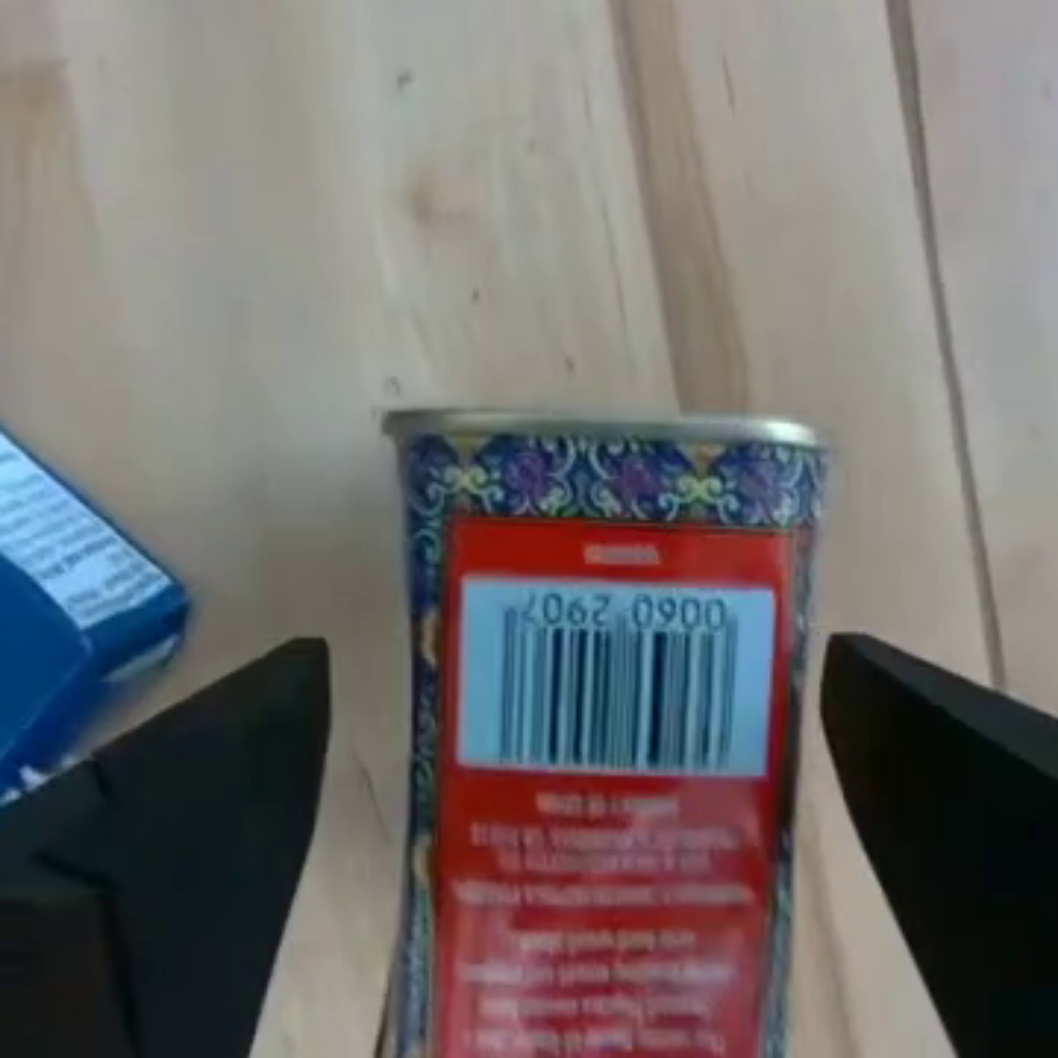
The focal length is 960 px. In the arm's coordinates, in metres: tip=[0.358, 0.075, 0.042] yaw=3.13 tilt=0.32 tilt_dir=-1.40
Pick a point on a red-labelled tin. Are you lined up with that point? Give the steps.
Red-labelled tin: at (601, 706)
Spot straight below the gripper: (600, 685)
Gap right in the image ≈ -0.001 m
Gap up in the image ≈ 0.002 m
Image right, in the arm's axes = (cos(yaw), sin(yaw)) = (cos(3.13), sin(3.13)) = (-1.000, 0.012)
Image up, in the arm's axes = (-sin(yaw), cos(yaw)) = (-0.012, -1.000)
Move = gap right × image right + gap up × image up = -0.001 × (-1.000, 0.012) + 0.002 × (-0.012, -1.000) = (0.001, -0.002) m
New position = tip + move = (0.358, 0.075) + (0.001, -0.002) = (0.359, 0.073) m
Distance to move = √(0.001² + (-0.002)²) = 0.002 m
Lined up (within 0.02 m)? 0.002 < 0.02, so yes
